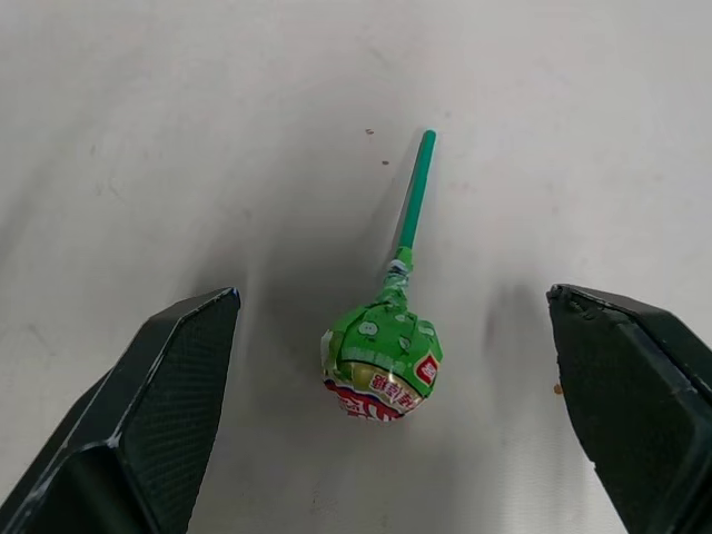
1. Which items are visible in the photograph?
A wrapped lollipop and two black gripper fingers are visible over a pale surface.
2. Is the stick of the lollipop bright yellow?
No, the stick is green.
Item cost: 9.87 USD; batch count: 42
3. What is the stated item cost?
The stated item cost is 9.87 USD.
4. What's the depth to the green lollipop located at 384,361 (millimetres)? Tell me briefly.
86 millimeters from the camera.
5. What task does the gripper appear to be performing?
Apparently preparing to grasp a lollipop.
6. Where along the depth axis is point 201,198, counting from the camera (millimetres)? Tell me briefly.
124 millimeters.
